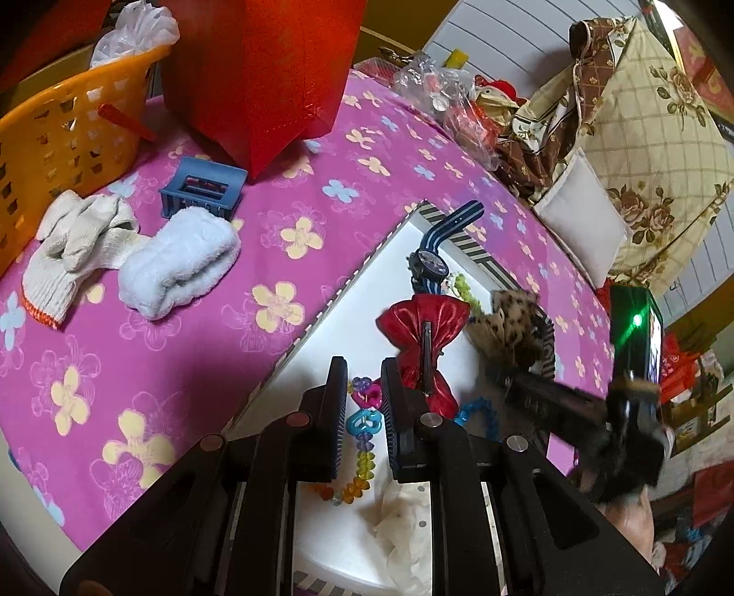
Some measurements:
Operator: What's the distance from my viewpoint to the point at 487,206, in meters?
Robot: 0.466 meters
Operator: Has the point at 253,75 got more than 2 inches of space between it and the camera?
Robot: Yep
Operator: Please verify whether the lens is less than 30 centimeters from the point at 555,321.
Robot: Nope
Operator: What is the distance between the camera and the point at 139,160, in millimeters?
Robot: 186 millimeters
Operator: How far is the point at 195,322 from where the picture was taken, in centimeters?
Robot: 15.7 centimeters
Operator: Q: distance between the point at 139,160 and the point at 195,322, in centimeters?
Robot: 19.0 centimeters
